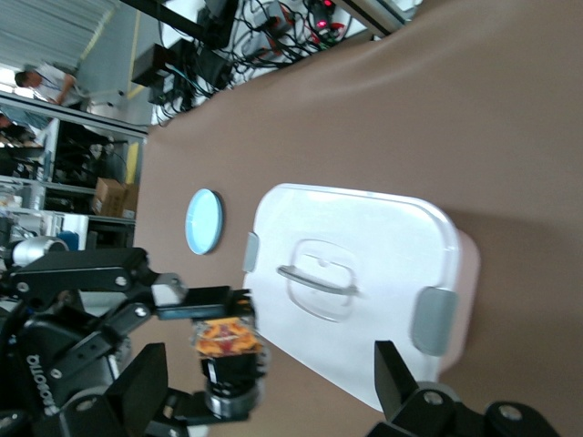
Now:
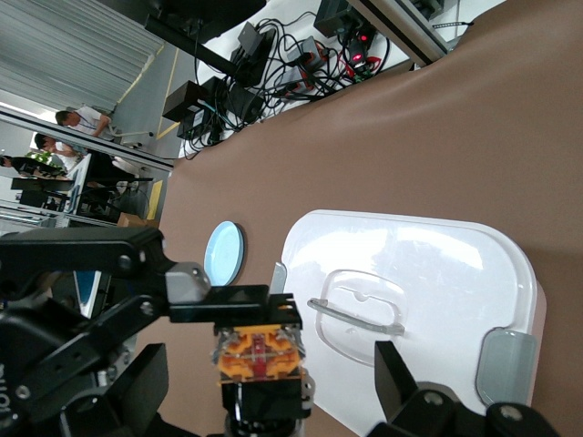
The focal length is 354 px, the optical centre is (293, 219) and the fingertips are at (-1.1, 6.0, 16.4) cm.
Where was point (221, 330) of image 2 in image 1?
[196, 322]
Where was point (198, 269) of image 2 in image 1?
[176, 279]
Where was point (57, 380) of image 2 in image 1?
[80, 364]
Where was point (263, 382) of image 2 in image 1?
[230, 357]
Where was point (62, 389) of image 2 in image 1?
[83, 370]
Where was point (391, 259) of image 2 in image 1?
[347, 230]
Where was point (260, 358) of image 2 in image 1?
[226, 340]
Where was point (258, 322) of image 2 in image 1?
[222, 316]
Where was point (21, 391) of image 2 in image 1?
[54, 372]
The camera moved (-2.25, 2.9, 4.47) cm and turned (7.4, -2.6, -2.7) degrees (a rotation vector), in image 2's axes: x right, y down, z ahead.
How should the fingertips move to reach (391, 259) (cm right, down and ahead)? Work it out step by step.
In image 1: (347, 230)
Lens distortion: small
Corrected for the turn = (347, 230) rotated by (-7.4, 2.6, 2.7) degrees = (363, 279)
Disparity in x = 363 − 391 = -28 px
Pixels from centre = 363 − 293 = 70 px
Depth = (focal length × move right − pixels from centre × move ahead) ÷ disparity = (354 × (-2.25) − 70 × 4.47) ÷ (-28) = (-796.5 − 312.9) ÷ (-28) = -1109.4 ÷ (-28) = 39.6 cm
Right of the camera = (x − centre x) × depth ÷ focal length = (391 − 293) × 39.6 ÷ 354 = 11.0 cm
Down from the camera = (y − centre y) × depth ÷ focal length = (259 − 219) × 39.6 ÷ 354 = 4.5 cm
Offset = (right, down, depth) − fingertips = (11.0, 4.5, 39.6) − (-1.1, 6.0, 16.4) = (12.1, -1.5, 23.2) cm
Would closing now pinch that exact spot? no
